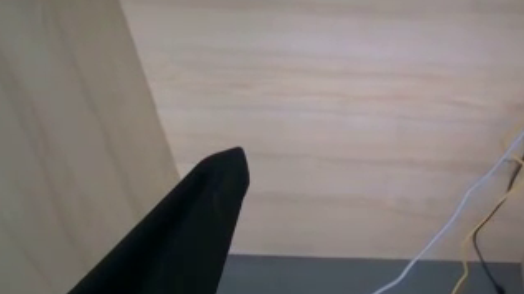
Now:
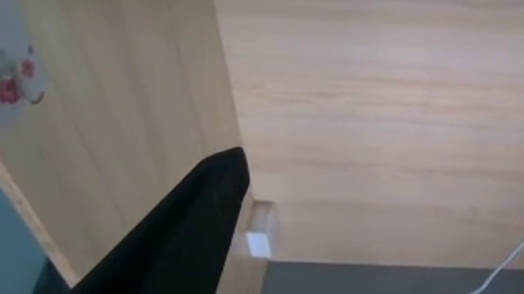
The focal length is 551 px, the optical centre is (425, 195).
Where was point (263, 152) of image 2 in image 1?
[186, 143]
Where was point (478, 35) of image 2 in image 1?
[383, 24]
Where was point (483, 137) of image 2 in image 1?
[403, 127]
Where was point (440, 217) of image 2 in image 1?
[371, 207]
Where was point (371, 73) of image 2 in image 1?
[282, 62]
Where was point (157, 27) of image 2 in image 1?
[33, 11]
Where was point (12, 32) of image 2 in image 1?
out of view
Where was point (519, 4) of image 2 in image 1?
out of view
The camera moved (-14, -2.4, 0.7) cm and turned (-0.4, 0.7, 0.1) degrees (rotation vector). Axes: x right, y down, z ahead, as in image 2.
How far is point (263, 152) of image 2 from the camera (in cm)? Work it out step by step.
Same point in image 1: (186, 143)
Lens distortion: small
Corrected for the turn = (186, 143) rotated by (0.4, -0.7, -0.1) degrees = (178, 139)
Disparity in x = 178 - 263 = -85 px
Pixels from centre = 178 - 425 = -247 px
Depth = (focal length × move right - pixels from centre × move ahead) / disparity = (551 × (-14) - (-247) × 0.7) / (-85) = (-7714 - (-172.9)) / (-85) = -7541.1 / (-85) = 88.7 cm
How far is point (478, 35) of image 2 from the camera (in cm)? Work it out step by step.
Same point in image 1: (383, 24)
Lens distortion: small
Corrected for the turn = (383, 24) rotated by (0.4, -0.7, -0.1) degrees = (376, 20)
Disparity in x = 376 - 478 = -102 px
Pixels from centre = 376 - 425 = -49 px
Depth = (focal length × move right - pixels from centre × move ahead) / disparity = (551 × (-14) - (-49) × 0.7) / (-102) = (-7714 - (-34.3)) / (-102) = -7679.7 / (-102) = 75.3 cm
